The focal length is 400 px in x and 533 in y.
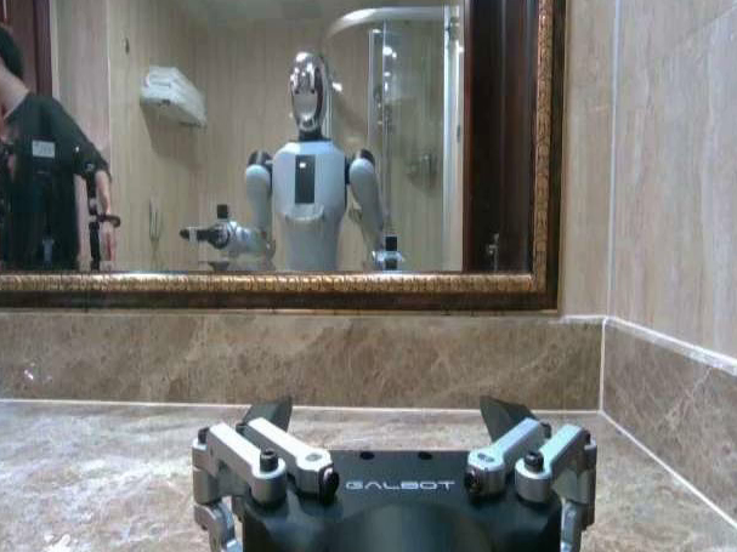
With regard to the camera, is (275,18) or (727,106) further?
(275,18)

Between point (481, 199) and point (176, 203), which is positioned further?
point (176, 203)

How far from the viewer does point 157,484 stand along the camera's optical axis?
19.39 inches

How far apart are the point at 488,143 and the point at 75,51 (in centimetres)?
217.8

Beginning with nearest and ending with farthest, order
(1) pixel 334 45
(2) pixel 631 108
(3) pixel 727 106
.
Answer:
(3) pixel 727 106, (2) pixel 631 108, (1) pixel 334 45

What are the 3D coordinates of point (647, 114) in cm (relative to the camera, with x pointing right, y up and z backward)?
(41.3, 17.9, -58.4)

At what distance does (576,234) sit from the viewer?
702 mm

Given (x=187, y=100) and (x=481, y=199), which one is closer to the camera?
(x=481, y=199)

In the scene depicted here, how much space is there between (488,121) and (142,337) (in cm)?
147.2

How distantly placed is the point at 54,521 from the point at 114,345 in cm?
33.0

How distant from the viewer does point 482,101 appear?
1.700 meters

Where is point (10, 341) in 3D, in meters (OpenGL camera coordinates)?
(-0.667, -0.092, -0.728)

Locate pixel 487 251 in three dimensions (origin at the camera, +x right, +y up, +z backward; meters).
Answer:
(0.517, 0.079, -1.727)

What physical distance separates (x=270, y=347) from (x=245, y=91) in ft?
8.753

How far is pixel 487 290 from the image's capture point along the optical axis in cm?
68.7

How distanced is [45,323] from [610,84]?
1054mm

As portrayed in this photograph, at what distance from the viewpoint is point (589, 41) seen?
69.1 centimetres

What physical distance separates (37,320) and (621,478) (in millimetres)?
976

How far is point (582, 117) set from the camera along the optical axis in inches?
27.38

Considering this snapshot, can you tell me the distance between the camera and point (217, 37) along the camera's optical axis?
9.820ft

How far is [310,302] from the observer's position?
27.48 inches

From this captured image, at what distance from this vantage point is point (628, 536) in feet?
1.380

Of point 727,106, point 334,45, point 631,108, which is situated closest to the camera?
point 727,106
